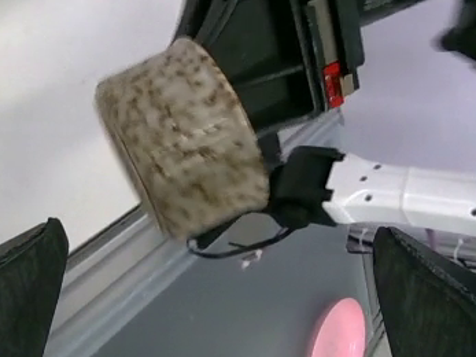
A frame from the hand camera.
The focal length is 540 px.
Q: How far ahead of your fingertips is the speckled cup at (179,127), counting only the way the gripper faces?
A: About 0.046 m, forward only.
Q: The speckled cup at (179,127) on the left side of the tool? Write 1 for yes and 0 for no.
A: 1
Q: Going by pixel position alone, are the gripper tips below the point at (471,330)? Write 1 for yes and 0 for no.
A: 0.
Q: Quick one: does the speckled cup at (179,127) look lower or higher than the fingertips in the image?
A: The speckled cup at (179,127) is higher in the image.
